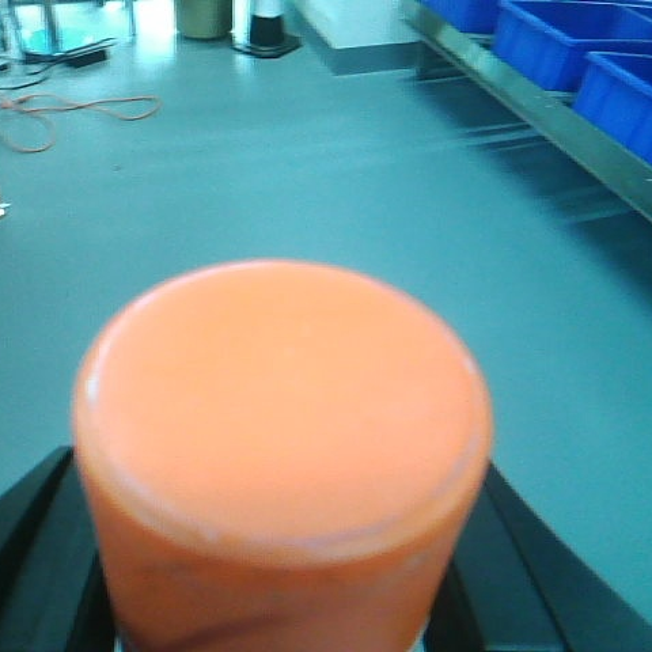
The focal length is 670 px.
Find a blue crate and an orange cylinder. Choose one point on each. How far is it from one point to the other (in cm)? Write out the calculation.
Blue crate: at (645, 101), depth ≈ 156.7 cm
Orange cylinder: at (283, 420), depth ≈ 7.9 cm
Gap across the image ≈ 101.3 cm
Depth gap = 156.7 - 7.9 = 148.8 cm
Straight-line distance = sqrt(gap across the image^2 + depth gap^2) = sqrt(101.3^2 + 148.8^2) = 180.0 cm
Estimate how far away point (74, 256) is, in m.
1.799
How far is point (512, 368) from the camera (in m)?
1.561
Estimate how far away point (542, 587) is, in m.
0.082
